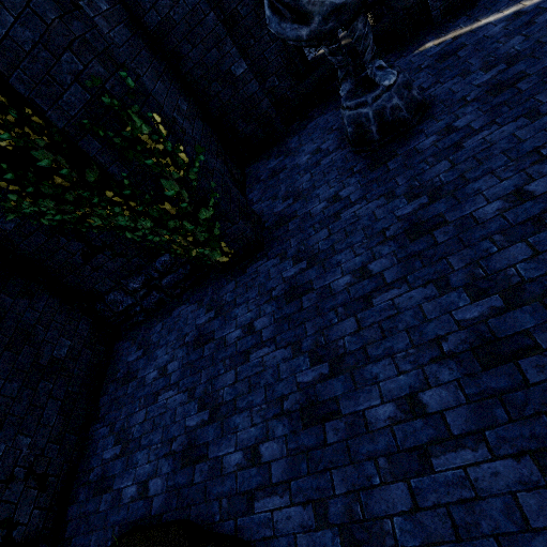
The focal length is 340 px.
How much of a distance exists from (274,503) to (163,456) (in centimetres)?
162

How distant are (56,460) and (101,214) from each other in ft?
10.8

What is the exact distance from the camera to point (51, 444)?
430 cm

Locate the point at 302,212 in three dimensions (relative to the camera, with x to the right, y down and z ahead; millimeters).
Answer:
(407, -853, 5042)

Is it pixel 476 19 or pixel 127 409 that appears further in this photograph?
pixel 476 19

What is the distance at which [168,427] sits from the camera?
3.91m

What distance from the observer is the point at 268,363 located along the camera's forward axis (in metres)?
3.65

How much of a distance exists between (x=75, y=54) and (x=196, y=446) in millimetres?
4019

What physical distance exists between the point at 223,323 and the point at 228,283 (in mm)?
737

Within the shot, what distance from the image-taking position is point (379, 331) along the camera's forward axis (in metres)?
3.13

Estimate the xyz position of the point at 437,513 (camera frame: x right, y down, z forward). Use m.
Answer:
(1.03, 1.52, 2.08)

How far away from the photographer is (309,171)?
5.62m

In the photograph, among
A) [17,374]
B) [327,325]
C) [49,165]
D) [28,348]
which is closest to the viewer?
[327,325]

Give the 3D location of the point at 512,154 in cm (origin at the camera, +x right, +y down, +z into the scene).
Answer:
(232, -114, 352)

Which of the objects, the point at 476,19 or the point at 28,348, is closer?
the point at 28,348

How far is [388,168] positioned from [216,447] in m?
3.88

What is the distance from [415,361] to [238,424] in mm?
1829

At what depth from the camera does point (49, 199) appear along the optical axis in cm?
437

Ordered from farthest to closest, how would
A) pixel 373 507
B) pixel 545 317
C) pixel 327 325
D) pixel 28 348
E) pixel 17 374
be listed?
pixel 28 348 > pixel 17 374 > pixel 327 325 > pixel 545 317 > pixel 373 507

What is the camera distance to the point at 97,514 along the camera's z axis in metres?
3.70

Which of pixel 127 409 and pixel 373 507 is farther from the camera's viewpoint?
pixel 127 409

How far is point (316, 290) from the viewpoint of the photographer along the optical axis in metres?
3.91

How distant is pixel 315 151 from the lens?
592 cm
